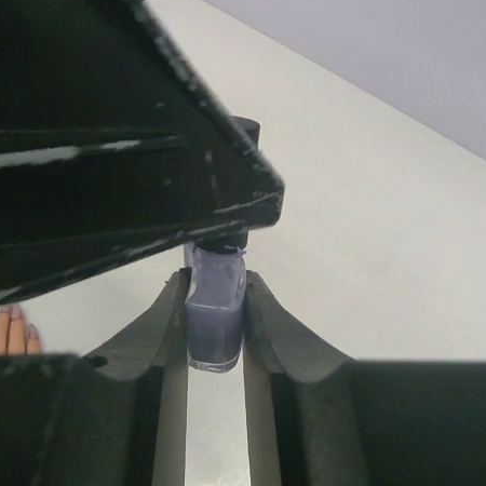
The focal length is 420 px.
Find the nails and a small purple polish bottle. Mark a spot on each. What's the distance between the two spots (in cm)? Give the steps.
Nails: pixel (5, 315), depth ≈ 44.0 cm
Small purple polish bottle: pixel (215, 306), depth ≈ 11.3 cm
Difference in the image plane ≈ 23.5 cm
Depth difference = 44.0 - 11.3 = 32.7 cm
Total distance = √(difference in the image plane² + depth difference²) = √(23.5² + 32.7²) = 40.3 cm
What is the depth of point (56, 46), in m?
0.07
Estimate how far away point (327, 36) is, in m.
0.65
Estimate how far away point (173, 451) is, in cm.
6.4
